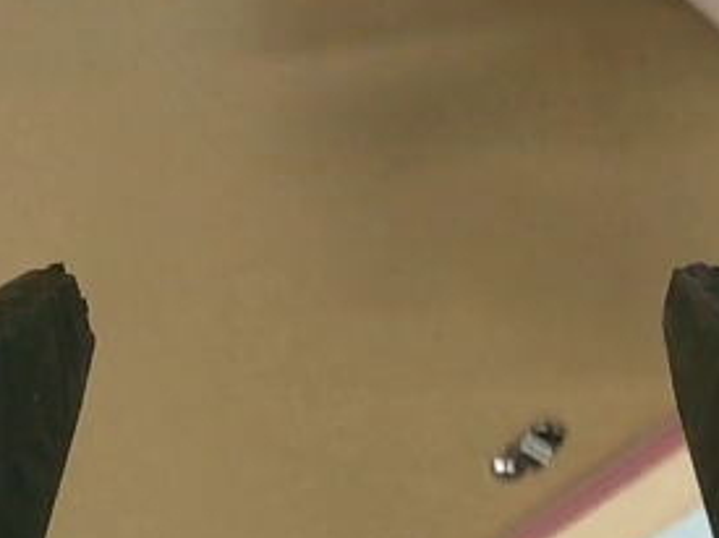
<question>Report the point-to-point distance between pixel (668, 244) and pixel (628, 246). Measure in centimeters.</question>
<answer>0.8 cm.</answer>
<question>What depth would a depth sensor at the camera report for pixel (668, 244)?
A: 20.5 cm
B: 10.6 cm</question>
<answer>A</answer>
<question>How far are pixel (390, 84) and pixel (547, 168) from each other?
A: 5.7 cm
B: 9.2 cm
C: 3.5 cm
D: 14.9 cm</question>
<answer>C</answer>
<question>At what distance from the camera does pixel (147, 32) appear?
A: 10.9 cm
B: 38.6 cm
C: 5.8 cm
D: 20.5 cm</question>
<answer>D</answer>
